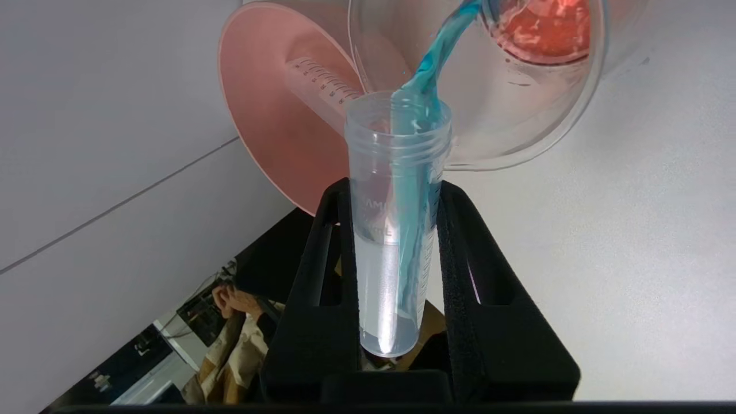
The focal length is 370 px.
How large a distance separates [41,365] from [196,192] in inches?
10.99

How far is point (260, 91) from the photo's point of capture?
0.916ft

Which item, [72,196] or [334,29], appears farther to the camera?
[72,196]

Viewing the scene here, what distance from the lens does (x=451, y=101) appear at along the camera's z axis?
0.817ft

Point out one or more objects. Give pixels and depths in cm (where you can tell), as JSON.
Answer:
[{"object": "clear empty graduated tube", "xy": [322, 85]}, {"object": "pink bowl", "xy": [269, 126], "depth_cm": 29.4}, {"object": "orange-red liquid", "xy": [543, 28], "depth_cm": 18.6}]

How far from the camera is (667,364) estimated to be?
0.255 meters

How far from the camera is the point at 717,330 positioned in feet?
0.721

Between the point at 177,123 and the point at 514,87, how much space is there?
299 millimetres

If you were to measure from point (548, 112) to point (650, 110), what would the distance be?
47 millimetres

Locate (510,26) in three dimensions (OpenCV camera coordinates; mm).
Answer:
(77, -94, 195)

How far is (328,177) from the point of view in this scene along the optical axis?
0.298 m

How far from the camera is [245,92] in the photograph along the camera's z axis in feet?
0.899

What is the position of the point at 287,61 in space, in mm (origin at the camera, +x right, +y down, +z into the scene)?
(-57, -105, 273)

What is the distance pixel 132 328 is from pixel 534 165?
24.75 inches

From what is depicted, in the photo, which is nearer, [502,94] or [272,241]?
[502,94]

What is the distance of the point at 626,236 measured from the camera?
0.223m

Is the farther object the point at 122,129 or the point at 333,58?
the point at 122,129

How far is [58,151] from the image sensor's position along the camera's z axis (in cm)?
27.2
